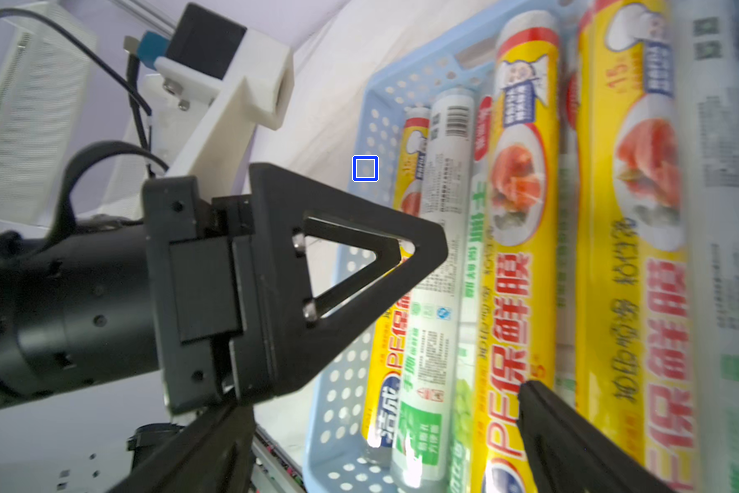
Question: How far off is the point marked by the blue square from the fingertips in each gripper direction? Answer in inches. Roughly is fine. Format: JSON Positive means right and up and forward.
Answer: {"right_in": -1, "up_in": 1, "forward_in": 8}

